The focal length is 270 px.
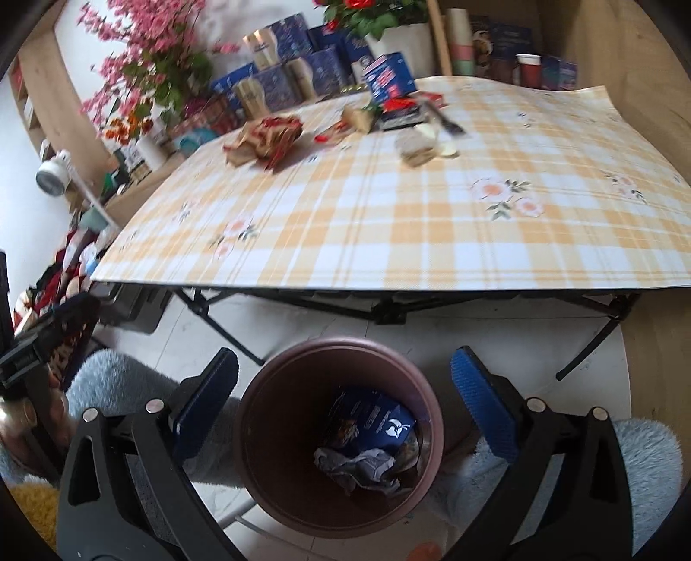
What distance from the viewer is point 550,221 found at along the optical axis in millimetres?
170

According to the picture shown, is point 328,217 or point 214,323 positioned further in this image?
point 214,323

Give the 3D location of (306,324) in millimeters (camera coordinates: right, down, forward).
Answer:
(-118, 144, 781)

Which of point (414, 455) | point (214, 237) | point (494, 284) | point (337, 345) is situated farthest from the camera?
point (414, 455)

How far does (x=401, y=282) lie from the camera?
0.18 meters

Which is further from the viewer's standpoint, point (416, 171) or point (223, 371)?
point (416, 171)

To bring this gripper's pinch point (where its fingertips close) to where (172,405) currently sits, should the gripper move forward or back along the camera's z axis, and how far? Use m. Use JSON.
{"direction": "back", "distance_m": 0.064}

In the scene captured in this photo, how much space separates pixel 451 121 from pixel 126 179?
1.82m

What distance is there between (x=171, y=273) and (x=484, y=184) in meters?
0.35

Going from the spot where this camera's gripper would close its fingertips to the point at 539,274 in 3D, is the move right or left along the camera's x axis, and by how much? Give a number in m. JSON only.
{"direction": "right", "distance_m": 0.131}

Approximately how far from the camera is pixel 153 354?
0.88 m

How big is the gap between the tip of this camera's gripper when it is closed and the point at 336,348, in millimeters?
222

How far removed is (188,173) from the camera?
20.91 inches

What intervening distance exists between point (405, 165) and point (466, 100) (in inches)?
11.10

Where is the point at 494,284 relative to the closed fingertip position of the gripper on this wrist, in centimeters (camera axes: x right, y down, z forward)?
(9.6, -3.1, 2.6)

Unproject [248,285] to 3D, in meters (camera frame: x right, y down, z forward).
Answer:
(-0.083, 0.008, 0.216)

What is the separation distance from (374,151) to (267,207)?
0.15 metres

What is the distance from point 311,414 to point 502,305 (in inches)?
22.02

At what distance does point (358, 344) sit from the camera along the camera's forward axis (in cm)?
33.3

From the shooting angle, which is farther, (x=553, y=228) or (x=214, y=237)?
(x=214, y=237)

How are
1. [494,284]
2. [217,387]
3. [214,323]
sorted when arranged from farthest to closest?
[214,323] → [494,284] → [217,387]

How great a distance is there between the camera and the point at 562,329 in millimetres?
529

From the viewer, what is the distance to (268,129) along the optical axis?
323 mm

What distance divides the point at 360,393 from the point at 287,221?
0.32 meters

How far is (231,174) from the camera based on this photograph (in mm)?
403

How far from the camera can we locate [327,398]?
0.44m

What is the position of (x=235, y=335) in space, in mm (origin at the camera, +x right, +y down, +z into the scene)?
(-372, 200, 825)
